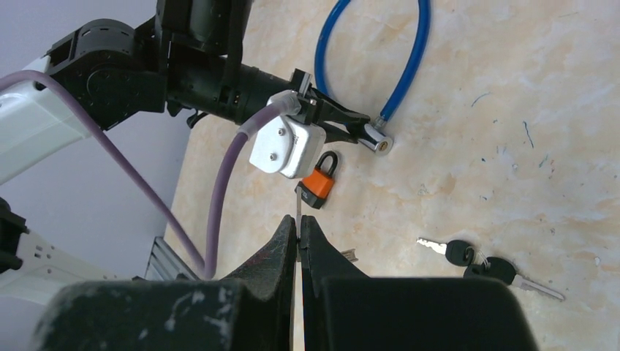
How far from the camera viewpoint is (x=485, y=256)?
0.26 metres

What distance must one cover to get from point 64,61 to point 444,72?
33.4cm

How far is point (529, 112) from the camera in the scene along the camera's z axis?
25.9 cm

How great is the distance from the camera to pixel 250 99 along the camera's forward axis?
0.29m

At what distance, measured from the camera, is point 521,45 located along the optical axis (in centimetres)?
27.2

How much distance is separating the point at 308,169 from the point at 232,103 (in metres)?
0.10

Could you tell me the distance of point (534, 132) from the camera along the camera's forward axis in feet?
0.83

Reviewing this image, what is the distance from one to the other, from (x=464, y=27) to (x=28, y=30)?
774 millimetres

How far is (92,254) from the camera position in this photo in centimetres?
74.7

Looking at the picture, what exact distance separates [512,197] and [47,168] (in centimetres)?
83.2

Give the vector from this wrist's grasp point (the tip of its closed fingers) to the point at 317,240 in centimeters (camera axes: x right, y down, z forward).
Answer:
(0.6, 0.1, -4.2)

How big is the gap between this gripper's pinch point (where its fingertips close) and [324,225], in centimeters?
25.7

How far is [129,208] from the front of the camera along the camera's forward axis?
782 millimetres

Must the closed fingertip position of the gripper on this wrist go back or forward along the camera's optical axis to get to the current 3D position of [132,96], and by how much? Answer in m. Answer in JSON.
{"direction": "forward", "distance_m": 0.104}

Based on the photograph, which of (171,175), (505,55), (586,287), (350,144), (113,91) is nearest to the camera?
(586,287)

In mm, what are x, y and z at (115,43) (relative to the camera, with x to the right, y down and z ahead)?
(-149, -103, 240)

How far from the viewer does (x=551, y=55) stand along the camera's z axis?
255 mm

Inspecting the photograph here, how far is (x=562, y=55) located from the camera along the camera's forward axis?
0.817 ft

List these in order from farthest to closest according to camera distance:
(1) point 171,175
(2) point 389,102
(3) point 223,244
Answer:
(1) point 171,175 → (3) point 223,244 → (2) point 389,102

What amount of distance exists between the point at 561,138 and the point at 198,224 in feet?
2.03

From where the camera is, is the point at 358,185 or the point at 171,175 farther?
the point at 171,175

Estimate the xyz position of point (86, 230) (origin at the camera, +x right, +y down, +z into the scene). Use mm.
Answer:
(-523, 124, 731)

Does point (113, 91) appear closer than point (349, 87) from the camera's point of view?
Yes

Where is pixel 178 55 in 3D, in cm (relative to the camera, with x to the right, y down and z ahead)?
(-11.3, -10.4, 26.8)

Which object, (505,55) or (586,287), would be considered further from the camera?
(505,55)

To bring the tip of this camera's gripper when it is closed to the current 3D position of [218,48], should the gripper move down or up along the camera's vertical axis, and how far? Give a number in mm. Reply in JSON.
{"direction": "up", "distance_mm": 128}

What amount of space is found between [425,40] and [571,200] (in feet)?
0.70
